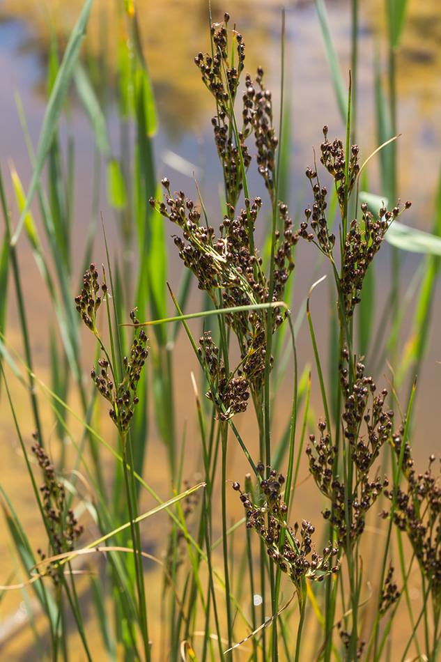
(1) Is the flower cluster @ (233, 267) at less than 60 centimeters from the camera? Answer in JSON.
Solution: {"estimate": true}
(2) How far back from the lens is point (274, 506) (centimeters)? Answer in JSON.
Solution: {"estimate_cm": 25.6}
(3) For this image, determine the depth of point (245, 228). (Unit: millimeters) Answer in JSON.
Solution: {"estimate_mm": 272}
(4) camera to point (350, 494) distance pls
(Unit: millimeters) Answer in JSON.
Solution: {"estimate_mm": 282}
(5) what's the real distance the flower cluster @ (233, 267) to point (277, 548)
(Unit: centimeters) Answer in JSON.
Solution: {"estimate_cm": 8.1}
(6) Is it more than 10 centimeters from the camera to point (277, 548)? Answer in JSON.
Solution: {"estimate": true}
